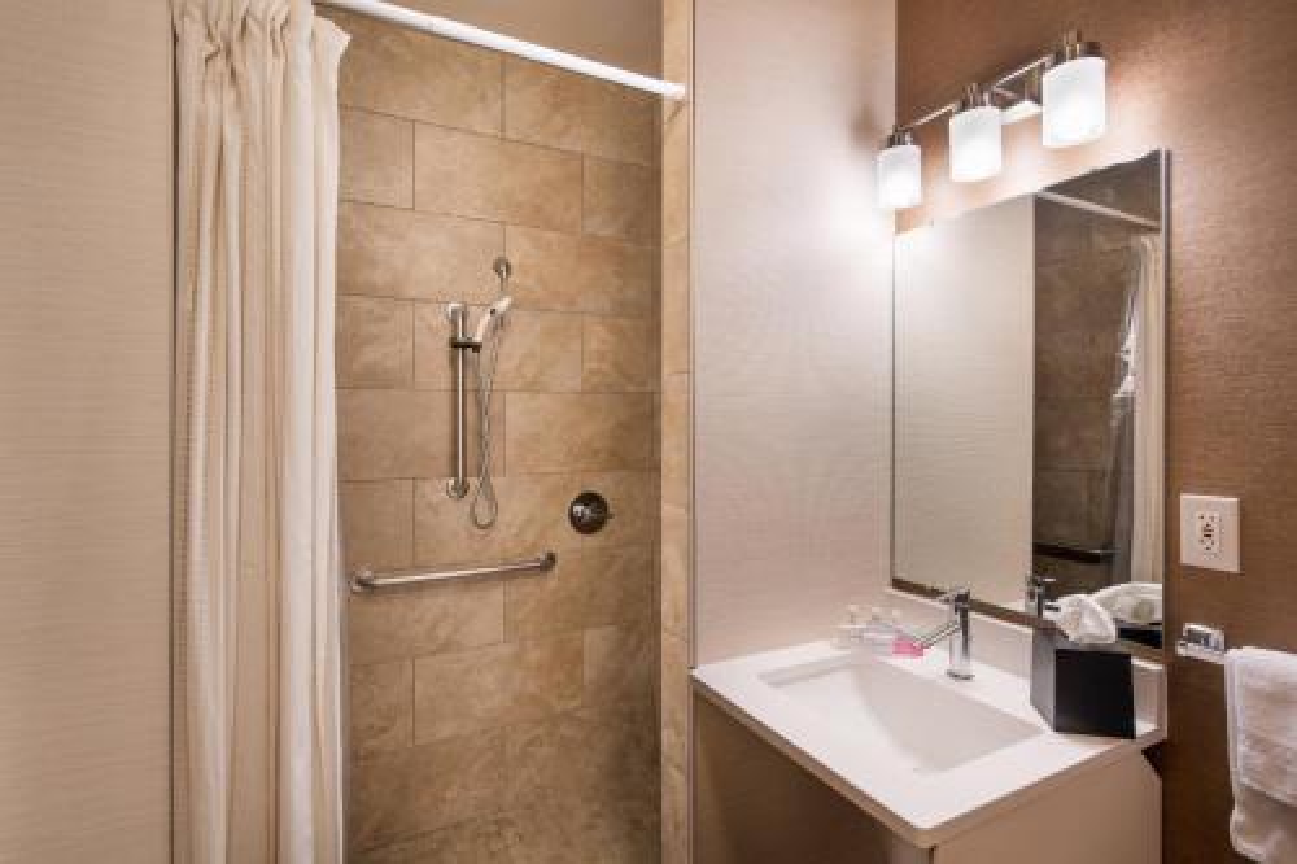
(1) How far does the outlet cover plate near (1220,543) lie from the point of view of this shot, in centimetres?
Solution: 115.2 cm
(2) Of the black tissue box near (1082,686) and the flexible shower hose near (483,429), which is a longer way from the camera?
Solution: the flexible shower hose
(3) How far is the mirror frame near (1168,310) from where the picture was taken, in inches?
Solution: 48.0 in
